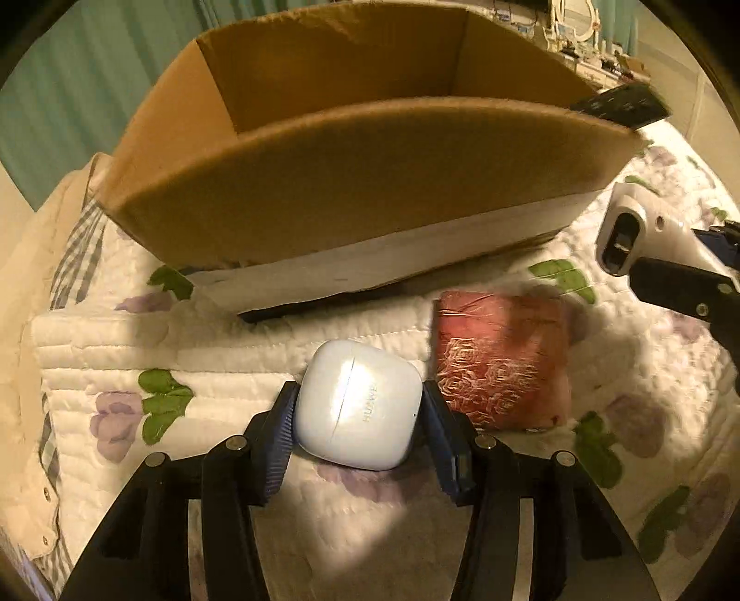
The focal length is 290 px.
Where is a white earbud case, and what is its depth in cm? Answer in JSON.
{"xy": [359, 405], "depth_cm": 9.4}
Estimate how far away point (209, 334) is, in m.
0.130
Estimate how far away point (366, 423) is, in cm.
9.3
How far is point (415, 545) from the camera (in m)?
0.079
